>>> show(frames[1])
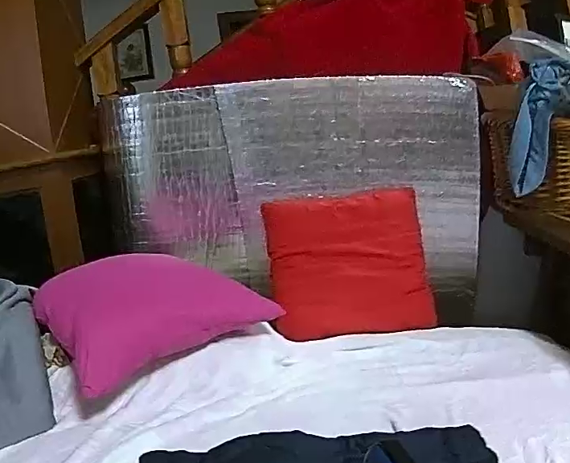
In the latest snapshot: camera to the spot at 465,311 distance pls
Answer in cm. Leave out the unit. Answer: 132.5
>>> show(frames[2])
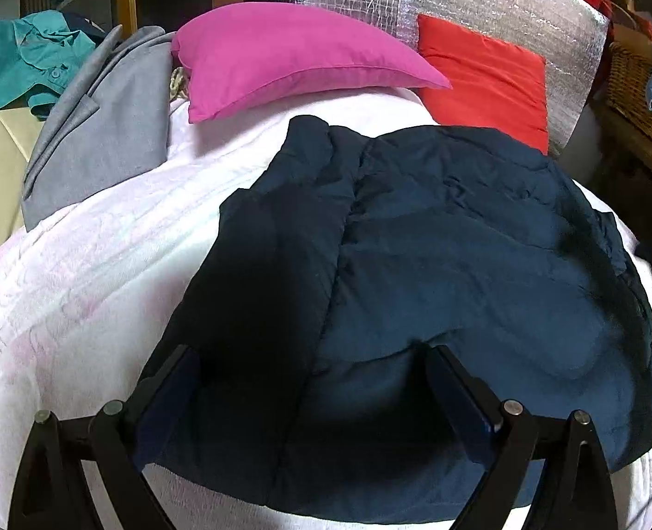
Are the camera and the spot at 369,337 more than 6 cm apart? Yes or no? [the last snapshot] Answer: yes
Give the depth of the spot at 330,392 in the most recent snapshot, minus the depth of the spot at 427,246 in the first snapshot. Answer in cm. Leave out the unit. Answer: -119.0
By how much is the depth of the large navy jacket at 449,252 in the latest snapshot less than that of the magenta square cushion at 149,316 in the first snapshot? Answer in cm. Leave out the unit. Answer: 62.3
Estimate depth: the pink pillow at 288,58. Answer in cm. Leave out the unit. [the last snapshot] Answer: 25.9
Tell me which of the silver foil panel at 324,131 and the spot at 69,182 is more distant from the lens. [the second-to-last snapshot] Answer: silver foil panel at 324,131
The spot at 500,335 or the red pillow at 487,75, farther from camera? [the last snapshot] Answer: red pillow at 487,75
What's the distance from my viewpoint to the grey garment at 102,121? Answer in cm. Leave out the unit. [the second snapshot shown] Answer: 28.2
